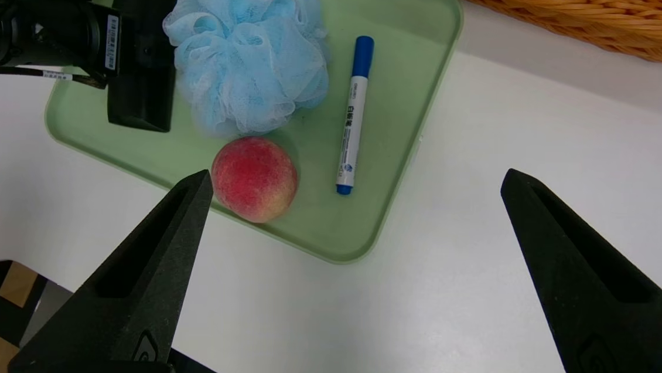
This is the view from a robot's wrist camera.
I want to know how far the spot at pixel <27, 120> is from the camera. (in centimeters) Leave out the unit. 42.3
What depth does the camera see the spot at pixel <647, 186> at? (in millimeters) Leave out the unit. 319
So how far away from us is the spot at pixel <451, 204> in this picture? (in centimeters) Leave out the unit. 34.1
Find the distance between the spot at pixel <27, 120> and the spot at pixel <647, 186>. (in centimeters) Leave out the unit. 62.1
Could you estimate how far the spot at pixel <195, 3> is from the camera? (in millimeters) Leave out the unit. 283
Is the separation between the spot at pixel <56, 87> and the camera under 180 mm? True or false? false
